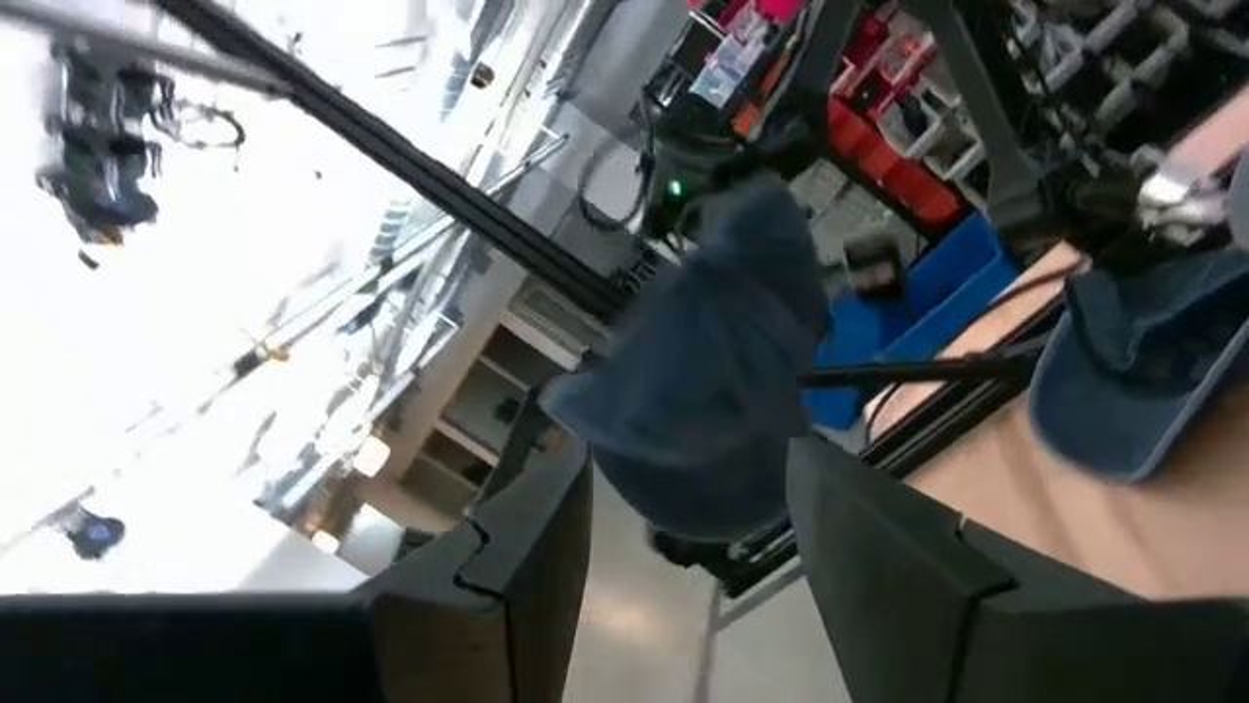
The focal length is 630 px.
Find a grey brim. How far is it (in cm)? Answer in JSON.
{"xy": [1113, 426], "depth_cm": 51.9}
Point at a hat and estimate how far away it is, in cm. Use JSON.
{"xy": [1142, 358], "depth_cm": 52.4}
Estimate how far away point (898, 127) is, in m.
2.118
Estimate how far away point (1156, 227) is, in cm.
57.0
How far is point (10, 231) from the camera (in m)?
2.290
